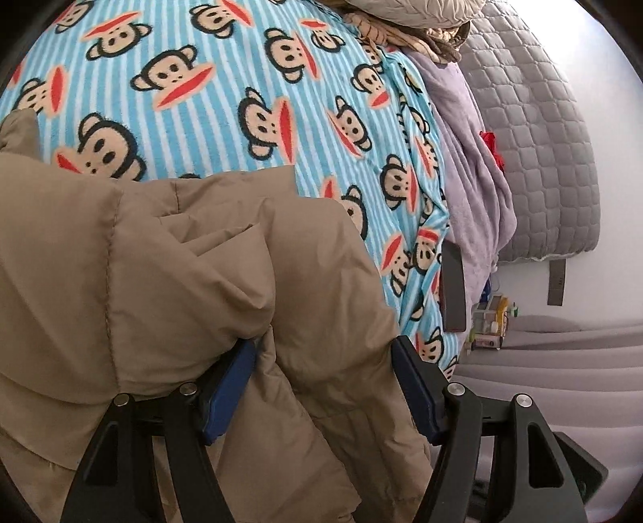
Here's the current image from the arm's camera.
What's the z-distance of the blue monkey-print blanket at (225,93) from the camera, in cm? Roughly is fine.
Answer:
17 cm
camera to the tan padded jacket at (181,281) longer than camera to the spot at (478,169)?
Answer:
nope
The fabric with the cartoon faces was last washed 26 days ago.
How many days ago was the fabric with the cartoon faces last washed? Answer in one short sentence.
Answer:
It was last washed 26 days ago.
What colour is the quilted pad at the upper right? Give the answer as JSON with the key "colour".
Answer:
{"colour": "grey"}
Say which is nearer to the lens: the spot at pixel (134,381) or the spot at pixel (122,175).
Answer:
the spot at pixel (134,381)
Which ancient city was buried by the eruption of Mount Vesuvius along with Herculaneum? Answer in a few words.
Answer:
Pompeii
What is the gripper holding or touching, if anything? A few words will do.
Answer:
Seemingly the puffy padded garment
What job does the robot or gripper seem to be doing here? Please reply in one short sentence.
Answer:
It seems to be handling or tidying a puffy garment on a bed.
